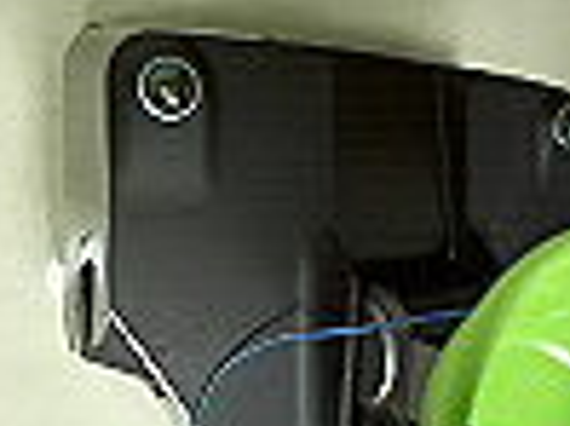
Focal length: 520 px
In this image, the depth of pixel x=60, y=2 is roughly 69.4 cm.
Measured in 3D, the distance from pixel x=25, y=118 to pixel x=198, y=94 is 33.7 cm.
Measured from the camera, pixel x=325, y=307 is 52.7 cm away.
Measured from the camera, pixel x=521, y=43 is 103.6 cm away.
A string stretched from pixel x=60, y=2 to pixel x=463, y=423 would measure 71.6 cm.
From the look of it, pixel x=54, y=106 is 71.0 cm from the camera.
